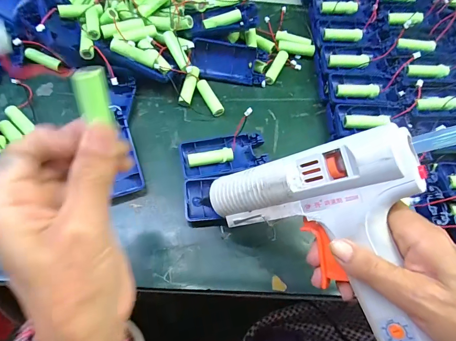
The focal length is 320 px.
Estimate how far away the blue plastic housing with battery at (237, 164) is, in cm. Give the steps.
Opposite edges: (183, 170), (268, 156)
Physical span ≈ 9.6 cm
Apparent span = √((268 - 183)² + (170 - 156)²) = 86 px
Distance = focal length × physical span / apparent span = 320 × 9.6 / 86 = 35.7 cm
